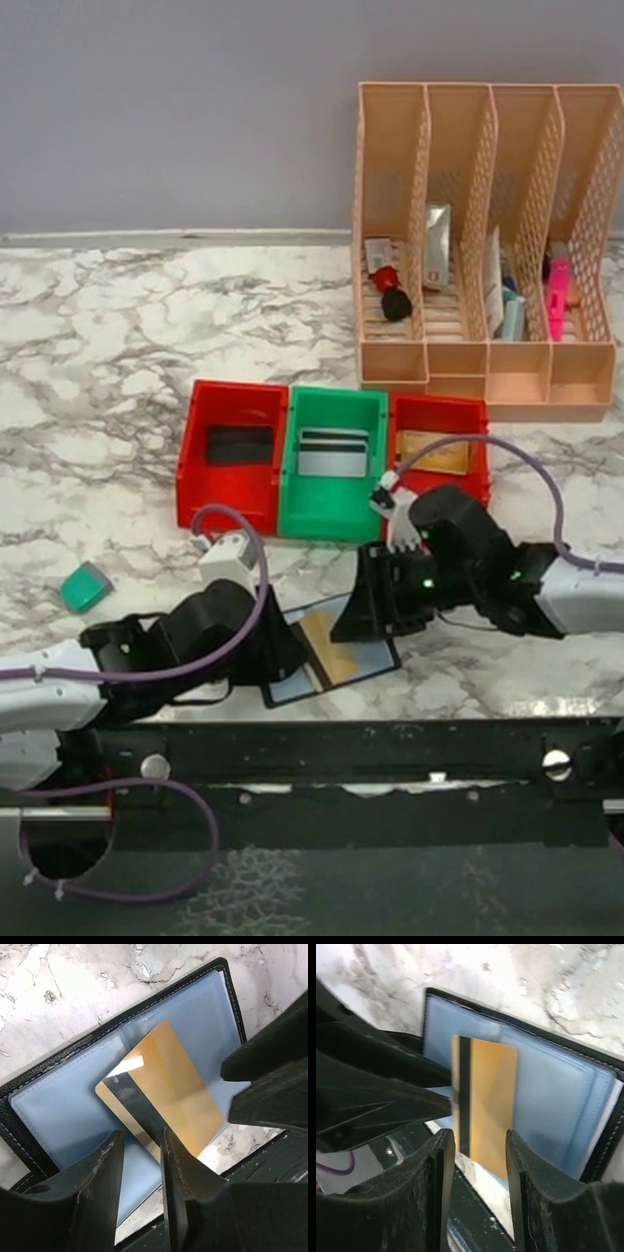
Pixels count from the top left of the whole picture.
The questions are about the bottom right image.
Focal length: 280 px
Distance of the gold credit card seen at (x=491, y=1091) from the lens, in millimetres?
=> 168
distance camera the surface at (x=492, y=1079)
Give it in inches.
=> 6.5
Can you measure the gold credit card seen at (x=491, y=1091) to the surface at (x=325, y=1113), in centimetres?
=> 10.0
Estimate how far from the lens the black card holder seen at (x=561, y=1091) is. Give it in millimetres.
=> 137
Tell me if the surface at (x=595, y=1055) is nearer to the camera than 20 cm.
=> Yes
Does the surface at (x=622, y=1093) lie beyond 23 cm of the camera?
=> No
